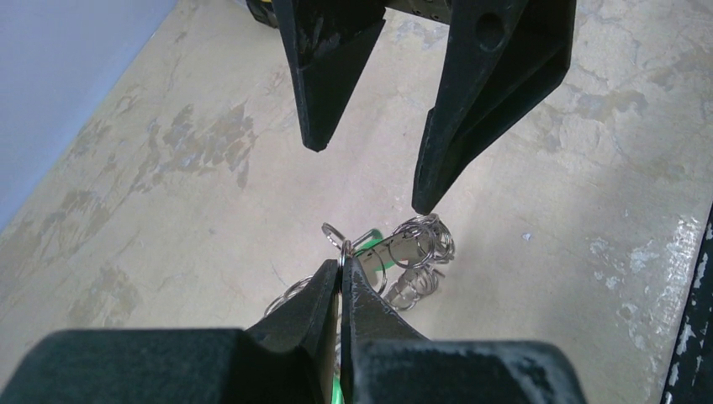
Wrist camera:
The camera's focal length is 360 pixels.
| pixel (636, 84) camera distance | 0.282 metres |
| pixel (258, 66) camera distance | 0.442 metres |
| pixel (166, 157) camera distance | 0.430 metres |
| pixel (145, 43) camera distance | 0.578 metres |
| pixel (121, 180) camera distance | 0.442 metres |
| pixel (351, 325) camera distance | 0.079 metres |
